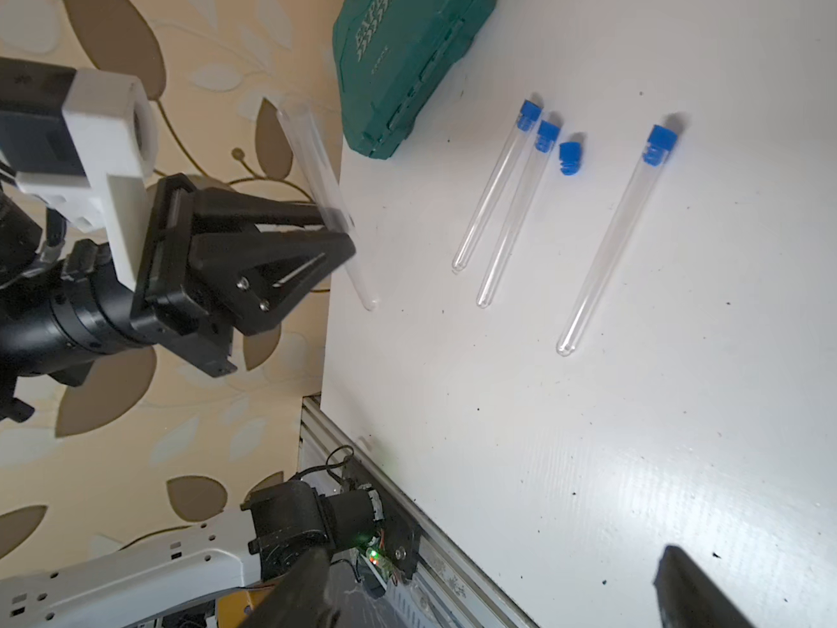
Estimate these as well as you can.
What is the vertical displacement of the blue stopper at pixel <569, 149> from the gripper axis in the gripper frame? Reply in plain English.
2.3 inches up in the tool frame.

What is the vertical displacement of the test tube at pixel <662, 138> from the gripper axis in the gripper frame? Reply in plain English.
2.7 inches up in the tool frame.

Find the distance between the test tube at pixel <662, 138> and the camera. Reply in plain English.
I'd estimate 10.6 inches.

